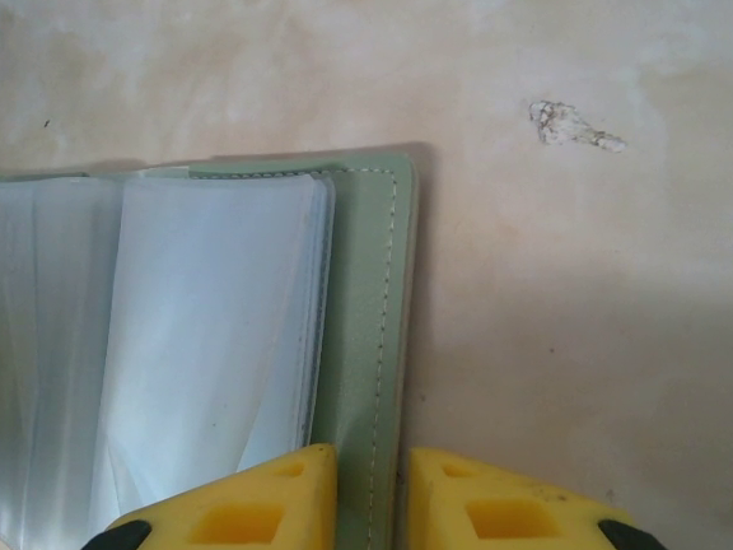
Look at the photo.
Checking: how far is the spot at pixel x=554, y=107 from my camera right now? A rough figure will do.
It's about 8 centimetres away.
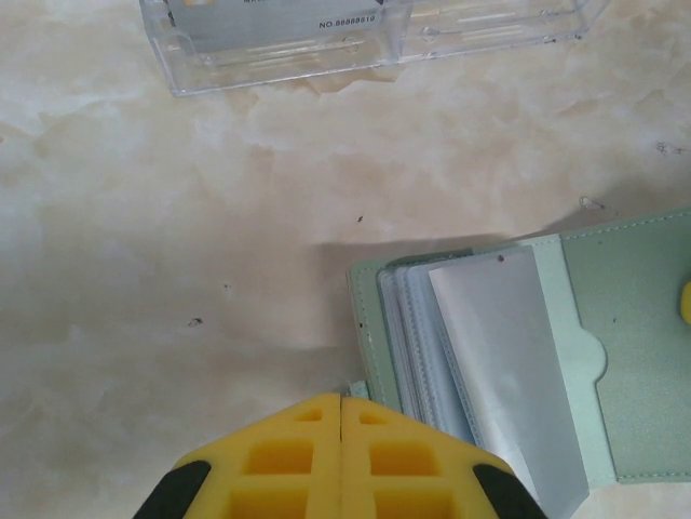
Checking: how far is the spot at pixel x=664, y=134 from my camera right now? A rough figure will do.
It's about 20 centimetres away.
